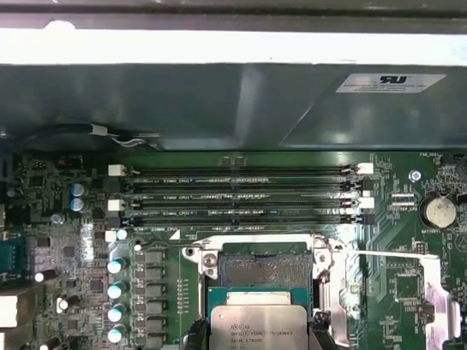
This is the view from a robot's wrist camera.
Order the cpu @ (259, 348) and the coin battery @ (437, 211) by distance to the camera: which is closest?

the cpu

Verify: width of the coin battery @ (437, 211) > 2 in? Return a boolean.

false

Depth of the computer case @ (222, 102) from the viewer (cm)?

approx. 13.1 cm

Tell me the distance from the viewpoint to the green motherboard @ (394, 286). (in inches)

approx. 8.6 in

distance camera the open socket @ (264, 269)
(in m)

approx. 0.213 m

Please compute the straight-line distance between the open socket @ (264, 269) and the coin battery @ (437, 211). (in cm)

approx. 11.7 cm

